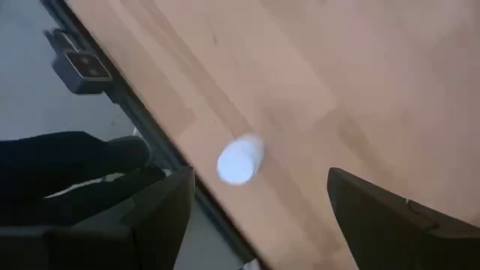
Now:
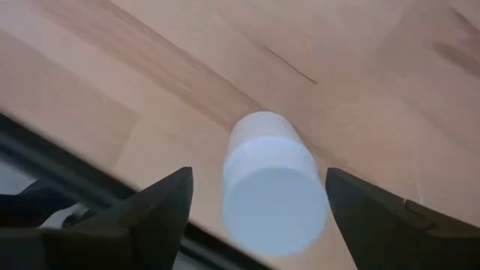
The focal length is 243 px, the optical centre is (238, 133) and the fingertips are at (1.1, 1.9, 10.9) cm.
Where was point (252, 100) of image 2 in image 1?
[250, 127]
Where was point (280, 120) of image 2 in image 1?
[258, 138]
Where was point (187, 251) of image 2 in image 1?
[199, 199]
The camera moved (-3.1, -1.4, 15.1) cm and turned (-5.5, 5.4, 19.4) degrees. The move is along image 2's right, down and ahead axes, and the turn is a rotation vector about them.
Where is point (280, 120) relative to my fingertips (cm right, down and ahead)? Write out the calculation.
In image 1: (258, 138)
Lens distortion: small
Without the rotation = (258, 138) rotated by (5.5, -5.4, -19.4) degrees = (232, 112)
Disparity in x = 232 - 280 = -48 px
Pixels from centre = 232 - 238 = -6 px
Depth = (focal length * move right - pixels from centre * move ahead) / disparity = (243 * (-3.1) - (-6) * 15.1) / (-48) = (-753.3 - (-90.6)) / (-48) = -662.7 / (-48) = 13.8 cm
Right of the camera = (x - centre x) * depth / focal length = (280 - 238) * 13.8 / 243 = 2.4 cm
Down from the camera = (y - centre y) * depth / focal length = (120 - 133) * 13.8 / 243 = -0.7 cm
Offset = (right, down, depth) - fingertips = (2.4, -0.7, 13.8) - (1.1, 1.9, 10.9) = (1.3, -2.6, 2.9) cm
Between the fingers? no
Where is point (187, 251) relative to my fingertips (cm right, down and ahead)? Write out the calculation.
In image 1: (199, 199)
Lens distortion: small
Without the rotation = (199, 199) rotated by (5.5, -5.4, -19.4) degrees = (197, 189)
Disparity in y = 189 - 251 = -62 px
Pixels from centre = 189 - 133 = 56 px
Depth = (focal length * move down - pixels from centre * move ahead) / disparity = (243 * (-1.4) - 56 * 15.1) / (-62) = (-340.2 - 845.6) / (-62) = -1185.8 / (-62) = 19.1 cm
Right of the camera ~ -4.1 cm
Down from the camera ~ 9.5 cm
Offset = (right, down, depth) - fingertips = (-4.1, 9.5, 19.1) - (1.1, 1.9, 10.9) = (-5.2, 7.6, 8.2) cm
Between the fingers? no
